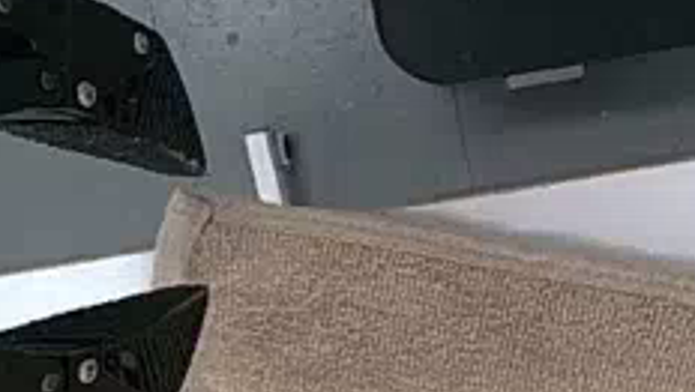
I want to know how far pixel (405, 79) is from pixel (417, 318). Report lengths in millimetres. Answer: 781
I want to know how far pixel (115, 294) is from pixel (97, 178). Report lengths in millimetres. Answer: 891
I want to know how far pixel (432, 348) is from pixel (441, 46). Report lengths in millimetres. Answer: 470
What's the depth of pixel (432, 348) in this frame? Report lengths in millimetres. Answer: 202
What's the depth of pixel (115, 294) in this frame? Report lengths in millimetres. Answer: 223
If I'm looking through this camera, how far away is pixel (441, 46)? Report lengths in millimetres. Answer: 627
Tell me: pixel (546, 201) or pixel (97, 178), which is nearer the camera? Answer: pixel (546, 201)
